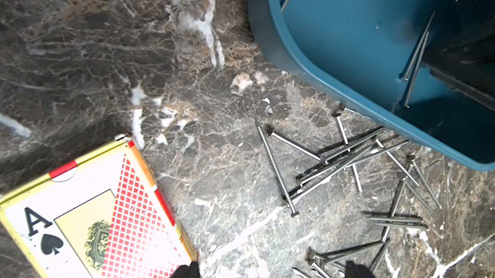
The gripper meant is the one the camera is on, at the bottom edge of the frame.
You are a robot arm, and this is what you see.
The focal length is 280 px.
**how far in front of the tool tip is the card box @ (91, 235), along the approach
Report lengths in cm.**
I'd say 4.5 centimeters.

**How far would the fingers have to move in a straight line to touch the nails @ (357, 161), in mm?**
Estimated at 160 millimeters.

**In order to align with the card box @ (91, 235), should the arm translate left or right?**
I'd say left.

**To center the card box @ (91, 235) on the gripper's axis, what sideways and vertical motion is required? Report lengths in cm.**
Move 9.9 centimeters left and 3.2 centimeters down.

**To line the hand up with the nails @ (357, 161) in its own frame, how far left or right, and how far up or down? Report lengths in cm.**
Move the gripper 7.1 centimeters right and 4.8 centimeters down.

